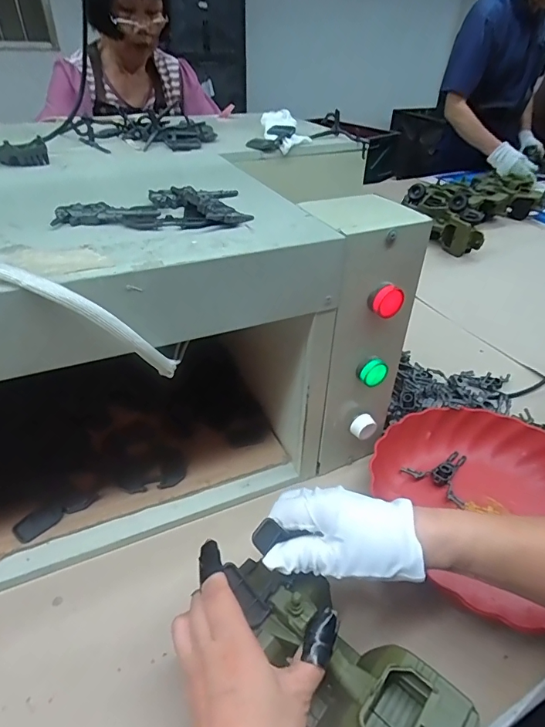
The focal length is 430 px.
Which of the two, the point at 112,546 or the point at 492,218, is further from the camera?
the point at 492,218

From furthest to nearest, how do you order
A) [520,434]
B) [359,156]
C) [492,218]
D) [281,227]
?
[492,218] → [359,156] → [520,434] → [281,227]

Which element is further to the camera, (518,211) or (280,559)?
(518,211)

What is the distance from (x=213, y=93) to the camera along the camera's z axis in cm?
249.3

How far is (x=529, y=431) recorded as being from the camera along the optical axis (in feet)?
1.65

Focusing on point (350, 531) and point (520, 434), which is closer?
point (350, 531)

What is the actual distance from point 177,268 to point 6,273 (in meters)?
0.10

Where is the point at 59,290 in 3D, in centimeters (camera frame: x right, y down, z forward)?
(-12.2, -4.2, 24.8)

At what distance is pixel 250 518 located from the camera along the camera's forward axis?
0.44m

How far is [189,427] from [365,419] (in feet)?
0.67

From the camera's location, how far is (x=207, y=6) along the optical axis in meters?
2.29

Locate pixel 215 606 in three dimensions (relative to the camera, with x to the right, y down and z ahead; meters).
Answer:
(-0.036, 0.154, 0.274)

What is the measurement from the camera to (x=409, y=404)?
1.825 ft

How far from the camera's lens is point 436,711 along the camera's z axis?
10.56 inches

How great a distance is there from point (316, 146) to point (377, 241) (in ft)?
1.16

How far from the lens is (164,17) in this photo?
3.489 feet

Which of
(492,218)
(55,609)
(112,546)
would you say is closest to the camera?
(55,609)

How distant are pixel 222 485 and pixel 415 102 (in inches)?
105.21

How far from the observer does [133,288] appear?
27.6 centimetres

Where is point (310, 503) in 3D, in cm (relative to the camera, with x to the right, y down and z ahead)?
(2.8, 10.3, 31.9)

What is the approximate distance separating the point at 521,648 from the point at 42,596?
40.8 centimetres

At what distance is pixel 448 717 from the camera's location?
0.27 meters

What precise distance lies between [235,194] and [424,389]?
358 mm
